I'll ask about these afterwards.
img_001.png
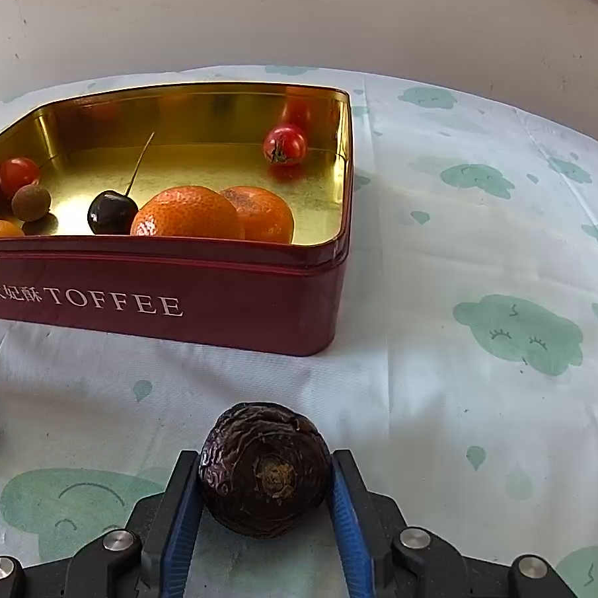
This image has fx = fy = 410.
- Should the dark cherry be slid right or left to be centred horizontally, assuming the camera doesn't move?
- right
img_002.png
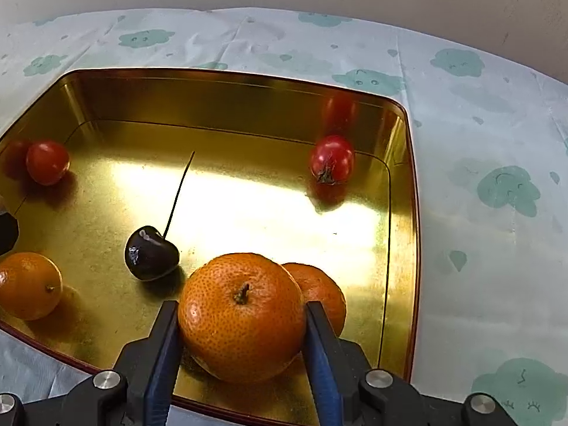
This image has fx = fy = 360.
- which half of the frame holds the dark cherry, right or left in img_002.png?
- left
